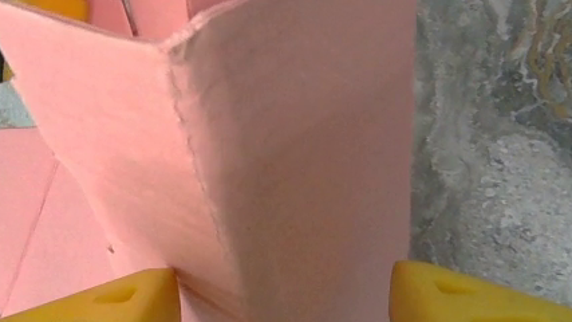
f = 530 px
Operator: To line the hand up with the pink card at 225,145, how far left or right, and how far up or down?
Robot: 0.8 cm left and 3.5 cm up, then it's aligned.
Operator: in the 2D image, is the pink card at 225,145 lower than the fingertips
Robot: No.
